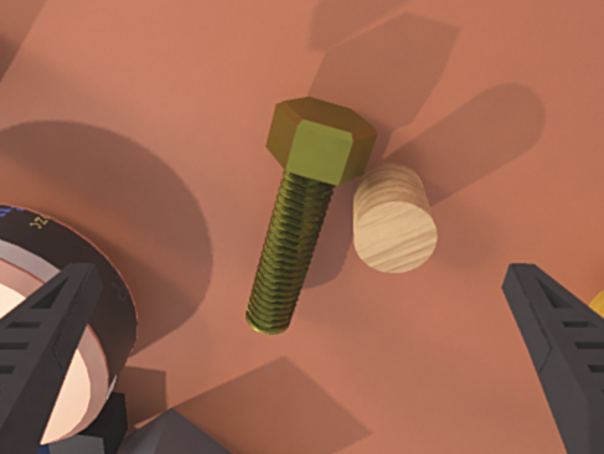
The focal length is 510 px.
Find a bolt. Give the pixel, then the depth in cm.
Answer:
(303,201), 14.2 cm

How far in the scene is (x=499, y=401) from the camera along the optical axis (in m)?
0.199

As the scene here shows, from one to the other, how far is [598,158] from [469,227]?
0.042m

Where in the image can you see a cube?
[94, 439]

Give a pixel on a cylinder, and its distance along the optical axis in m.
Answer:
(392, 218), 0.134 m

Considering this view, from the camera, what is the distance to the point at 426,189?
0.158 m

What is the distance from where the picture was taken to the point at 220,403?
213mm

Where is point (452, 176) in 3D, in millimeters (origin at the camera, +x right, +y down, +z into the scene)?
(46, -15, 155)

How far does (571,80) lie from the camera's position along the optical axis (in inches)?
5.44

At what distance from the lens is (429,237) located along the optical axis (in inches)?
5.33

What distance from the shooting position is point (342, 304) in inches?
7.18

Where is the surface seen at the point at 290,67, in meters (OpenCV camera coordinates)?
(-0.003, -0.045, 0.143)

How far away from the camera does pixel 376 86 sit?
0.144 metres

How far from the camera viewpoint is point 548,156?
0.490ft
